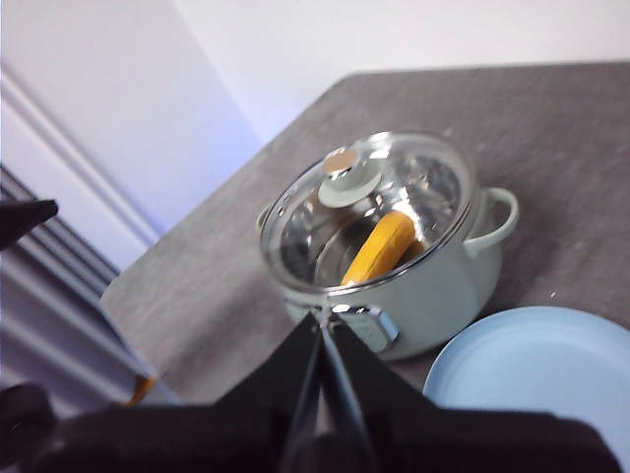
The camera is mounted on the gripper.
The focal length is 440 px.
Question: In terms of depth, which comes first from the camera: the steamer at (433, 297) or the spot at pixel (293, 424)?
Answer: the spot at pixel (293, 424)

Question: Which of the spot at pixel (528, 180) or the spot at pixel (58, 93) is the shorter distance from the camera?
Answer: the spot at pixel (528, 180)

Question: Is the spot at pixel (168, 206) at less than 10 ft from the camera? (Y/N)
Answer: Y

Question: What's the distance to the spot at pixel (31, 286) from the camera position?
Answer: approx. 4.7 ft

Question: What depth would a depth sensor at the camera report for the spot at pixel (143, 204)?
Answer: approx. 5.1 ft

